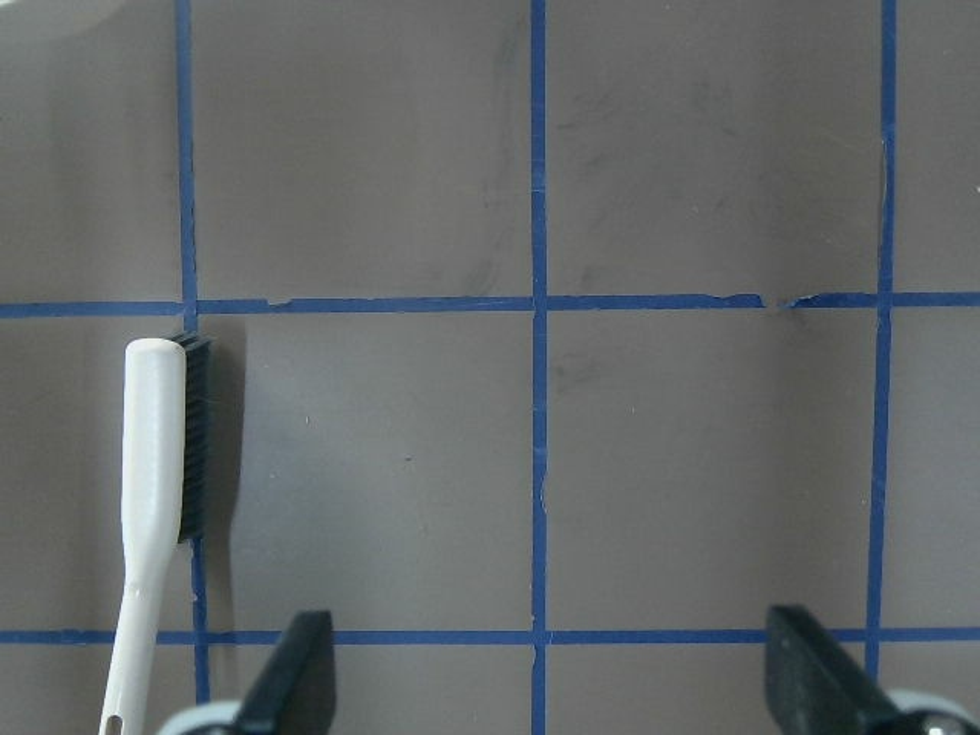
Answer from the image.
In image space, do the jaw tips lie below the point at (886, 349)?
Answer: Yes.
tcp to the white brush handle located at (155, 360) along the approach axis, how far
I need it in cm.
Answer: 28.6 centimetres.
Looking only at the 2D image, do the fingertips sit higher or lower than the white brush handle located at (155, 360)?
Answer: Lower.
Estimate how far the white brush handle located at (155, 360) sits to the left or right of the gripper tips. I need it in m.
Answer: 0.224 metres left.
